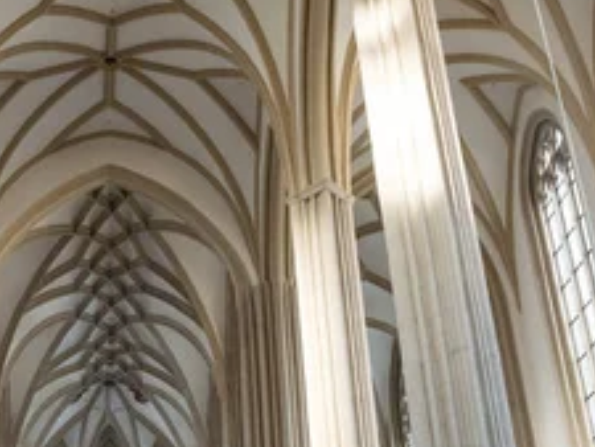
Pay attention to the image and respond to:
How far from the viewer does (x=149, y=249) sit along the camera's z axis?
958 inches

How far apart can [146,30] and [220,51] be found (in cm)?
160

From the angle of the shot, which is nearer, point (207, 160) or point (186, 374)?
point (207, 160)

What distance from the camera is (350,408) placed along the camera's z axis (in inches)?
525

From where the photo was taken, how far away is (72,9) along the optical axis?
58.7 ft

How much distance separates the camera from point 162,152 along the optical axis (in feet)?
69.5

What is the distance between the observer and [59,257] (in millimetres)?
24024

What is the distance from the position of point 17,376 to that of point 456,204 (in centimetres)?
1972

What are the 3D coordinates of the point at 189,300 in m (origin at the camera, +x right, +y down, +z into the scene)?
(-2.33, 1.65, 23.92)

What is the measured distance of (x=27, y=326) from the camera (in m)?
25.6

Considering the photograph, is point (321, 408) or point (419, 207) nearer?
point (419, 207)

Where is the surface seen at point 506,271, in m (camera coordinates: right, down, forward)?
(3.18, 0.77, 18.01)

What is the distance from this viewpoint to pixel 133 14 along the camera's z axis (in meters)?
18.4

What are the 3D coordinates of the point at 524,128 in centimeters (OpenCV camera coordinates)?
(330, -138, 1747)

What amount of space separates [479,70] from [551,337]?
157 inches

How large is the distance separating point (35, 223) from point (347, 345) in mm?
8880

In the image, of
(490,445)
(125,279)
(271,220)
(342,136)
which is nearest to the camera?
(490,445)

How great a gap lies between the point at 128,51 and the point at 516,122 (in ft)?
21.3

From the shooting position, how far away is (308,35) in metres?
16.3

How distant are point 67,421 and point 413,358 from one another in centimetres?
2415

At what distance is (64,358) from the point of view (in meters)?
27.9

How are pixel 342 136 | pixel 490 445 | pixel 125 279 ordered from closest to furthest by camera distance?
pixel 490 445
pixel 342 136
pixel 125 279

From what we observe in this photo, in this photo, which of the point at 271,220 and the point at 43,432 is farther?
the point at 43,432
